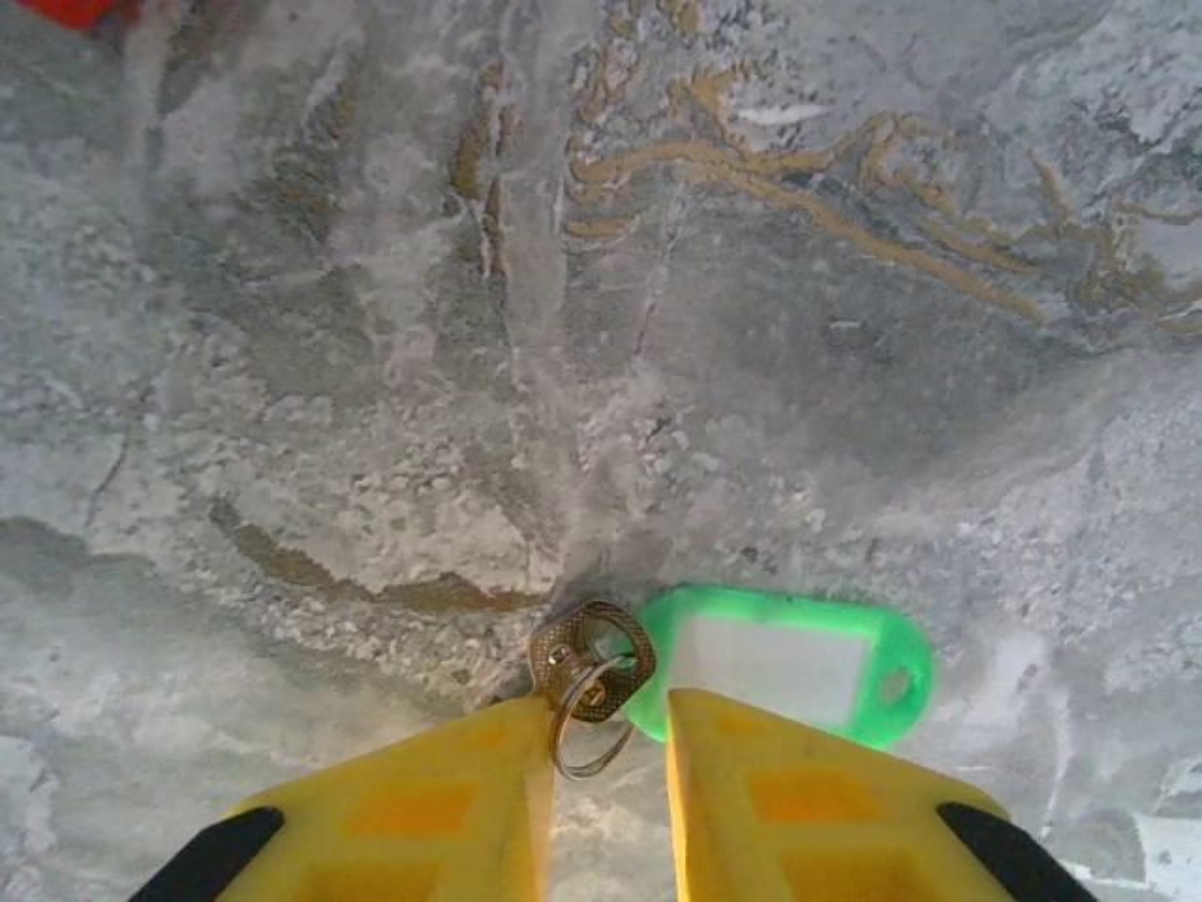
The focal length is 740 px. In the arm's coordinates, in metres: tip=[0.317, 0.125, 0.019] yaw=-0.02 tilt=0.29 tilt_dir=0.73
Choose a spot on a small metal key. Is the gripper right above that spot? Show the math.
Small metal key: pixel (586, 681)
Going straight down, the gripper lands at: (608, 720)
Gap right in the picture ≈ -0.002 m
Gap up in the picture ≈ 0.007 m
Picture right, in the arm's axes = (cos(yaw), sin(yaw)) = (cos(-0.02), sin(-0.02)) = (1.000, -0.020)
Picture up, in the arm's axes = (-sin(yaw), cos(yaw)) = (0.020, 1.000)
Move = gap right × picture right + gap up × picture up = -0.002 × (1.000, -0.020) + 0.007 × (0.020, 1.000) = (-0.002, 0.007) m
Goal = tip + move = (0.317, 0.125) + (-0.002, 0.007) = (0.315, 0.132) m
Distance to move = √((-0.002)² + 0.007²) = 0.007 m
Lined up (within 0.02 m)? 0.007 < 0.02, so yes
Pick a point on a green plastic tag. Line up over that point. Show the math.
Green plastic tag: pixel (840, 668)
Going straight down, the gripper lands at: (608, 720)
Gap right in the picture ≈ 0.034 m
Gap up in the picture ≈ 0.002 m
Picture right, in the arm's axes = (cos(yaw), sin(yaw)) = (cos(-0.02), sin(-0.02)) = (1.000, -0.020)
Picture up, in the arm's axes = (-sin(yaw), cos(yaw)) = (0.020, 1.000)
Move = gap right × picture right + gap up × picture up = 0.034 × (1.000, -0.020) + 0.002 × (0.020, 1.000) = (0.034, 0.001) m
Goal = tip + move = (0.317, 0.125) + (0.034, 0.001) = (0.351, 0.126) m
Distance to move = √(0.034² + 0.001²) = 0.034 m
Lined up already (within 0.02 m)? 0.034 ≥ 0.02, so no
